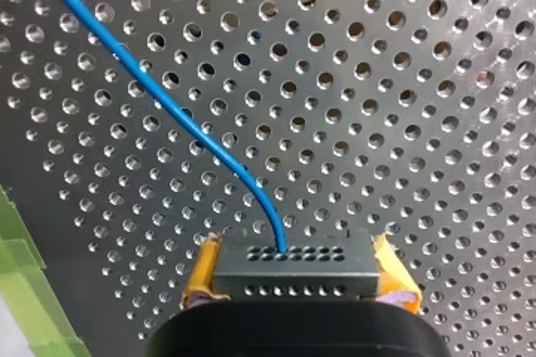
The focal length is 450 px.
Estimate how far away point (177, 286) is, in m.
0.308
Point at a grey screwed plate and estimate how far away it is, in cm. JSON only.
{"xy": [404, 110], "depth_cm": 24.5}
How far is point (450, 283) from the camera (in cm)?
30.1
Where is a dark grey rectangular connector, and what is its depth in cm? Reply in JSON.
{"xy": [329, 269], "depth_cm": 11.0}
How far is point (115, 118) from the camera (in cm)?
25.3
